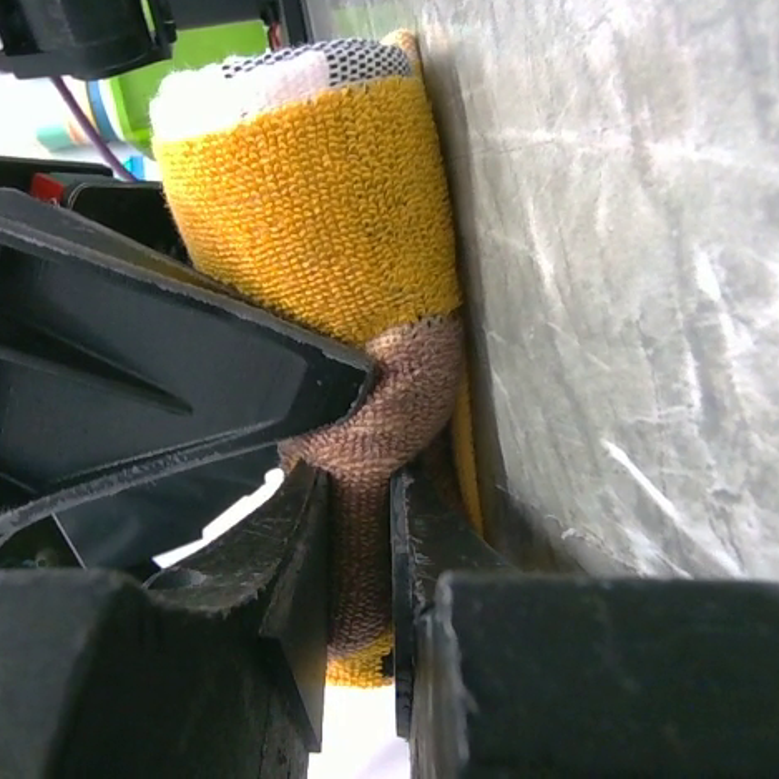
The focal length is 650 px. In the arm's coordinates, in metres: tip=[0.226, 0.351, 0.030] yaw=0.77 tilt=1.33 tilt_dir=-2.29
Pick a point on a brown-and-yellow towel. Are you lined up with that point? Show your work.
Brown-and-yellow towel: at (299, 156)
Going straight down, the gripper lands at: (365, 457)
Offset right in the image: about -0.019 m
Offset up in the image: about 0.068 m
Image right, in the arm's axes = (cos(yaw), sin(yaw)) = (cos(0.77), sin(0.77)) = (0.718, 0.696)
Image up, in the arm's axes = (-sin(yaw), cos(yaw)) = (-0.696, 0.718)
Move = offset right * image right + offset up * image up = -0.019 * (0.718, 0.696) + 0.068 * (-0.696, 0.718) = (-0.061, 0.036) m
Goal = tip + move = (0.226, 0.351) + (-0.061, 0.036) = (0.165, 0.387) m
Length of the move = sqrt((-0.061)^2 + 0.036^2) = 0.071 m
Lined up (within 0.02 m)? 0.071 >= 0.02, so no
